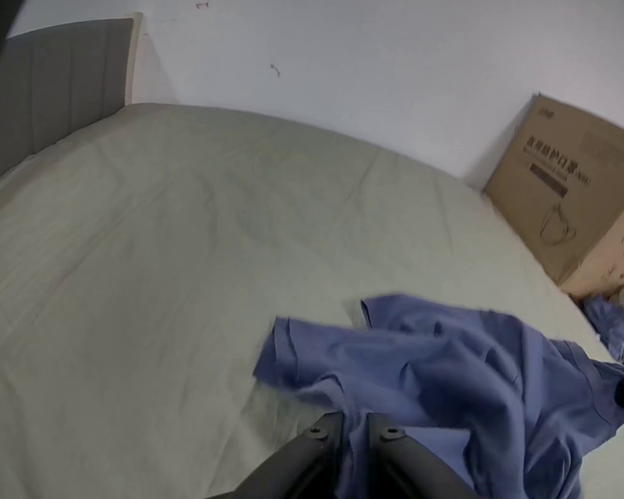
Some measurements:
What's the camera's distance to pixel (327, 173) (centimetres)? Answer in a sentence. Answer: Looking through the camera, pixel (327, 173) is about 59.3 centimetres away.
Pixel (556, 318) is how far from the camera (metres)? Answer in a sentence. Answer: Relative to the camera, pixel (556, 318) sits at a depth of 0.408 metres.
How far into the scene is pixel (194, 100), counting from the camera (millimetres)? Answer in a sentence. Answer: The estimated depth of pixel (194, 100) from the camera is 912 millimetres.
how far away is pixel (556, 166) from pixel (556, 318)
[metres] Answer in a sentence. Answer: distance from pixel (556, 318) to pixel (556, 166) is roughly 0.540 metres
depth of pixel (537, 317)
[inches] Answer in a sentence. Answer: Seen from the camera, pixel (537, 317) lies at a depth of 15.2 inches.
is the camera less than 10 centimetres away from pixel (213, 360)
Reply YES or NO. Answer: NO
